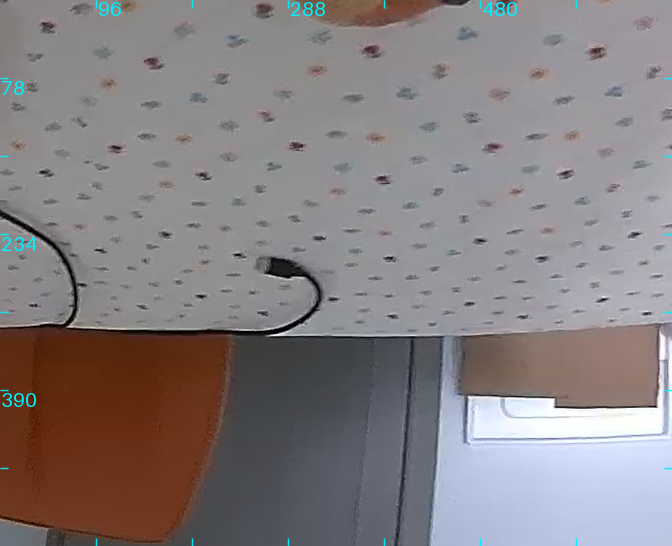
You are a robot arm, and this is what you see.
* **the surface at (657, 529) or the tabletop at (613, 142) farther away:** The surface at (657, 529).
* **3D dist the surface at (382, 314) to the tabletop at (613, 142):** 23.1 centimetres.
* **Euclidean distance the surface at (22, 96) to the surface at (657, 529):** 160.8 centimetres.
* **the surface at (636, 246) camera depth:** 42.0 centimetres.
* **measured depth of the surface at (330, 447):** 170.8 centimetres.
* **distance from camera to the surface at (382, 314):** 52.5 centimetres.
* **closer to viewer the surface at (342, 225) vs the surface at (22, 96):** The surface at (22, 96).
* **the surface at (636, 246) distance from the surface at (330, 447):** 136.0 centimetres.
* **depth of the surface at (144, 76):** 30.8 centimetres.
